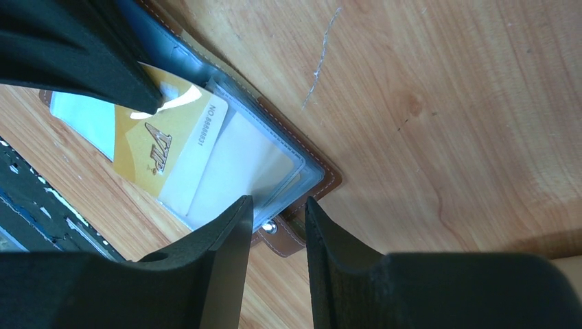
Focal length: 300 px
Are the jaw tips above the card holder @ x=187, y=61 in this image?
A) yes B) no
B
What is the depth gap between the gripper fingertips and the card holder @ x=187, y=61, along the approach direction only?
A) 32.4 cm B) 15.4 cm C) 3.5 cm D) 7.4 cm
C
